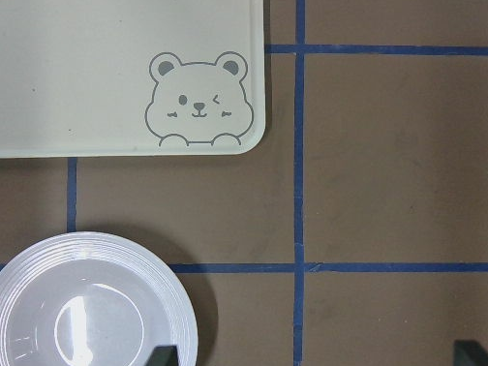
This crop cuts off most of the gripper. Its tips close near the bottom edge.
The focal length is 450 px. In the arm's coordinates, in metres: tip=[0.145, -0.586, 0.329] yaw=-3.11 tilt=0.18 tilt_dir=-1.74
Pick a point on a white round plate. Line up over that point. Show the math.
White round plate: pixel (76, 312)
Where the gripper would land: (282, 262)
Offset right in the picture ~ -0.221 m
Offset up in the picture ~ -0.047 m
Picture right, in the arm's axes = (cos(yaw), sin(yaw)) = (cos(-3.11), sin(-3.11)) = (-1.000, -0.032)
Picture up, in the arm's axes = (-sin(yaw), cos(yaw)) = (0.032, -1.000)
Move = offset right * picture right + offset up * picture up = -0.221 * (-1.000, -0.032) + (-0.047) * (0.032, -1.000) = (0.219, 0.054) m
Goal = tip + move = (0.145, -0.586) + (0.219, 0.054) = (0.364, -0.532) m
Length of the move = sqrt(0.219**2 + 0.054**2) = 0.226 m
Lined up already (within 0.02 m)? 0.226 >= 0.02, so no
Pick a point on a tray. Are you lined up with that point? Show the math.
Tray: pixel (105, 55)
Where the gripper would land: (282, 262)
Offset right in the picture ~ -0.186 m
Offset up in the picture ~ 0.227 m
Picture right, in the arm's axes = (cos(yaw), sin(yaw)) = (cos(-3.11), sin(-3.11)) = (-1.000, -0.032)
Picture up, in the arm's axes = (-sin(yaw), cos(yaw)) = (0.032, -1.000)
Move = offset right * picture right + offset up * picture up = -0.186 * (-1.000, -0.032) + 0.227 * (0.032, -1.000) = (0.193, -0.221) m
Goal = tip + move = (0.145, -0.586) + (0.193, -0.221) = (0.338, -0.807) m
Length of the move = sqrt(0.193**2 + (-0.221)**2) = 0.293 m
Lined up (within 0.02 m)? 0.293 >= 0.02, so no
